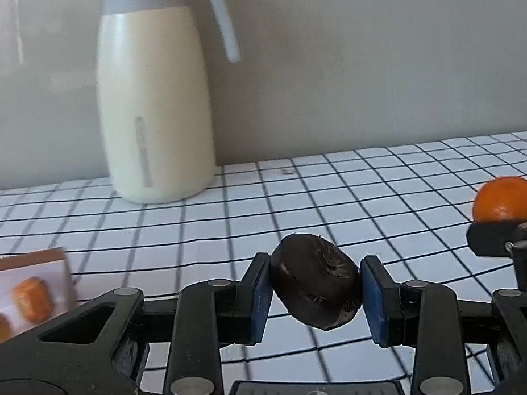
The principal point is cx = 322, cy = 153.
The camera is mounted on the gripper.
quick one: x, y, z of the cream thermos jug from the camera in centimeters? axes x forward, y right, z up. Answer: (41.8, -16.7, 7.7)
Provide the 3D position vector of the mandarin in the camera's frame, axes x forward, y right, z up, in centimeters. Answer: (20.7, 10.1, -2.0)
